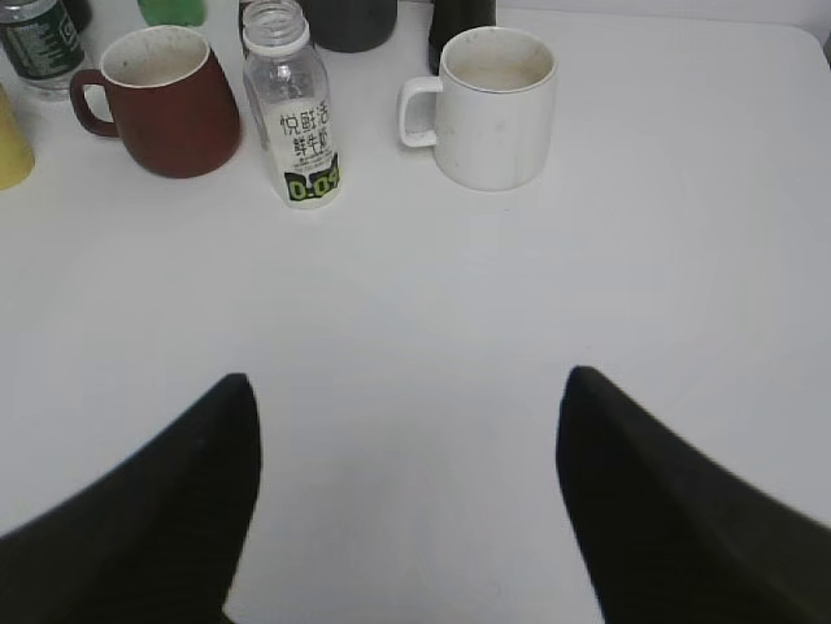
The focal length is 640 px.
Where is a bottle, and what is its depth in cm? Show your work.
Location: (287, 85)
Endpoints: (254, 113), (328, 92)
Size in the image = sqrt((328 - 254)^2 + (113 - 92)^2) = 77 px
Physical size ≈ 5.0 cm
Depth = focal length * physical size / size in the image = 640 * 5.0 / 77 = 41.6 cm
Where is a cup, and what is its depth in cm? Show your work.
Location: (488, 104)
Endpoints: (467, 187), (485, 26)
Size in the image = sqrt((485 - 467)^2 + (187 - 26)^2) = 162 px
Physical size ≈ 11.5 cm
Depth = focal length * physical size / size in the image = 640 * 11.5 / 162 = 45.4 cm
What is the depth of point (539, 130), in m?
0.455
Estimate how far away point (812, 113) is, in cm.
52.6
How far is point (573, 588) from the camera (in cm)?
31.3
